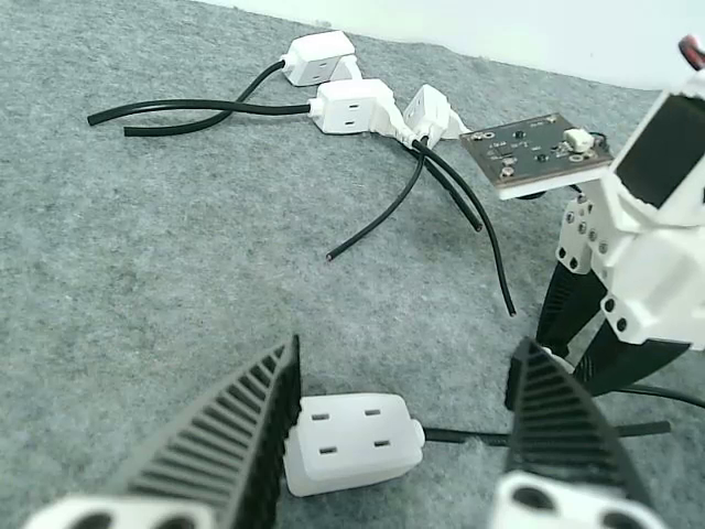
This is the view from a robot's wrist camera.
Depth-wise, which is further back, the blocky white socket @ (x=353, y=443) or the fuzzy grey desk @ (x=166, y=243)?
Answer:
It's the fuzzy grey desk.
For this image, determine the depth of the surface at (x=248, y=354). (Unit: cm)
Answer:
20.4 cm from the camera.
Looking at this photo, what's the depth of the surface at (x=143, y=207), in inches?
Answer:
The camera is 9.2 in from the surface at (x=143, y=207).
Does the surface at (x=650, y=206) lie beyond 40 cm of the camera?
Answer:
no
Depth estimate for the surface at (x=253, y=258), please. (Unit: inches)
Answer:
Approximately 9.3 in.
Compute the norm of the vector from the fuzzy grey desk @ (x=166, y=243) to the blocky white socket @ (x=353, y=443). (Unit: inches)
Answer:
The distance is about 4.8 in.
